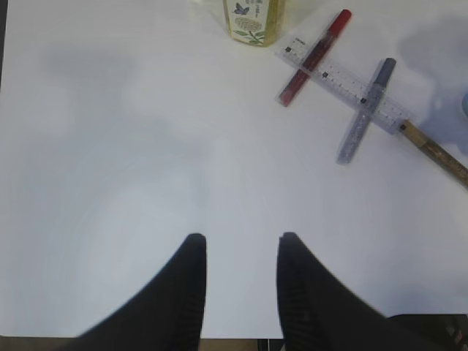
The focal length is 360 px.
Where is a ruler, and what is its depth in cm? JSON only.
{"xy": [344, 86], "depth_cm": 40.7}
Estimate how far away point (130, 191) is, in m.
0.403
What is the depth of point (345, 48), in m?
0.414
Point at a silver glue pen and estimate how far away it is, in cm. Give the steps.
Location: (364, 109)
Endpoints: (343, 164), (390, 58)
Size in the image = √((390 - 343)² + (164 - 58)²) = 116 px
Real size ≈ 12.9 cm
Distance = focal length × real size / size in the image = 360 × 12.9 / 116 = 40.0 cm
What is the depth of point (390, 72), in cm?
40.0
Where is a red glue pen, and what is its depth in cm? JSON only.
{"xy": [315, 55], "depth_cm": 40.6}
